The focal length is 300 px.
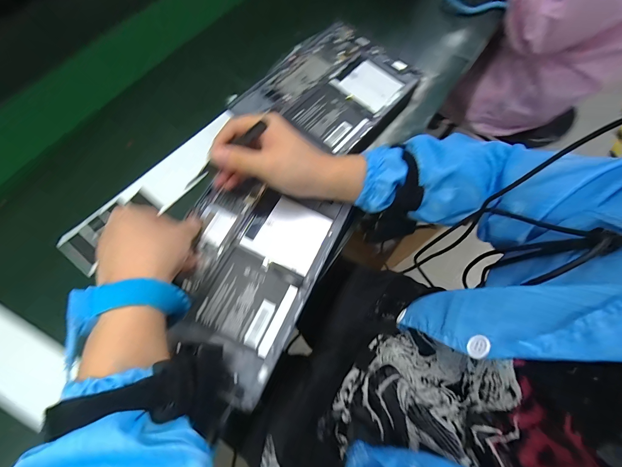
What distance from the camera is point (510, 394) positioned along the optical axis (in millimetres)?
217

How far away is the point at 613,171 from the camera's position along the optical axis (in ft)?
0.865

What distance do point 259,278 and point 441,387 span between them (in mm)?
214

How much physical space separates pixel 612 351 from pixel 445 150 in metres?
0.241

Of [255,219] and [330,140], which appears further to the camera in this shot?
[330,140]

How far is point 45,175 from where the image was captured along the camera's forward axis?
51.3cm

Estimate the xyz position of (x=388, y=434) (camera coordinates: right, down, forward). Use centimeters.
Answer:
(7.4, 19.1, 28.6)

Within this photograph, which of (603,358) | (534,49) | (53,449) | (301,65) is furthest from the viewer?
(534,49)

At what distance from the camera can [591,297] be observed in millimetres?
193

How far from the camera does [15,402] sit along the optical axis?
0.290 meters

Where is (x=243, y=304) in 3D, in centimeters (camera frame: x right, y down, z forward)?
(-7.1, 7.5, 32.0)

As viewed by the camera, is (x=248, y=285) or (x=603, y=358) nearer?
(x=603, y=358)

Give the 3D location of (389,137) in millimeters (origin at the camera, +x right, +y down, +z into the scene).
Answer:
(120, -147, 461)

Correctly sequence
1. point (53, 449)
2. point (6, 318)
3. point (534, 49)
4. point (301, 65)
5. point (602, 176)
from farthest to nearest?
point (534, 49)
point (301, 65)
point (6, 318)
point (602, 176)
point (53, 449)

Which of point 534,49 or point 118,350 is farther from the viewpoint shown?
point 534,49

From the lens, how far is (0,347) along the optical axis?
306 millimetres

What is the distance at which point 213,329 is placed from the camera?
12.10 inches

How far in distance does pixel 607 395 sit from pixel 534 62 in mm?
738

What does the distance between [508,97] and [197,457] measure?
3.072ft

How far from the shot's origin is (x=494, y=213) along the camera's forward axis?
339 mm

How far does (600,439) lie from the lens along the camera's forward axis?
5.88 inches

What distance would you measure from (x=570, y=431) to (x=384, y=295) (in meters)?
0.341

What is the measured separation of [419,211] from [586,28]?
0.535 meters
